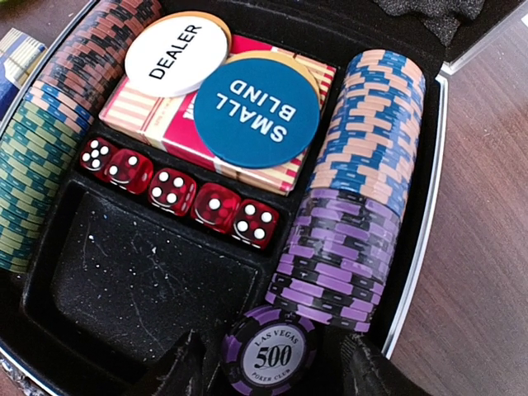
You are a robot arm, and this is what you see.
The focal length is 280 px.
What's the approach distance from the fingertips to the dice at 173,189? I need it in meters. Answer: 0.035 m
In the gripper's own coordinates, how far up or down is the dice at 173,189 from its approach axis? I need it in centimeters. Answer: up 4.7 cm
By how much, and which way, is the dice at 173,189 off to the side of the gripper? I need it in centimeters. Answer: left 3.9 cm
